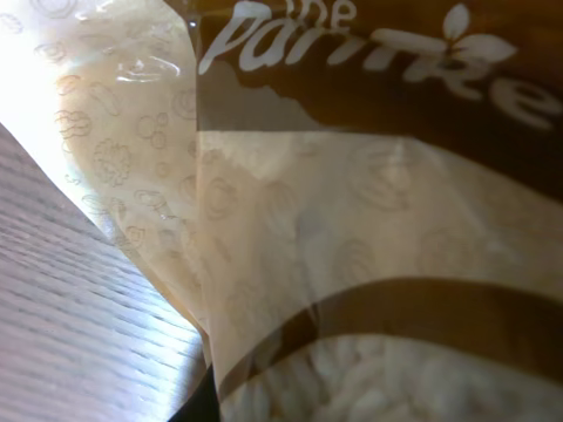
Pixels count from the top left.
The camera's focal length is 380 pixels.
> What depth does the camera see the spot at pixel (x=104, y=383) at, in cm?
~12.0 centimeters
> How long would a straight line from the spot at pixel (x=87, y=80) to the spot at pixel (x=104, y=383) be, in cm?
~9.4 centimeters
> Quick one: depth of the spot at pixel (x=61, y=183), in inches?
~3.7 inches
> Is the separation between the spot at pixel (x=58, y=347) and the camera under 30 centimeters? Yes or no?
Yes
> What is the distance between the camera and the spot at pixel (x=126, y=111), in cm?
~8.6 centimeters
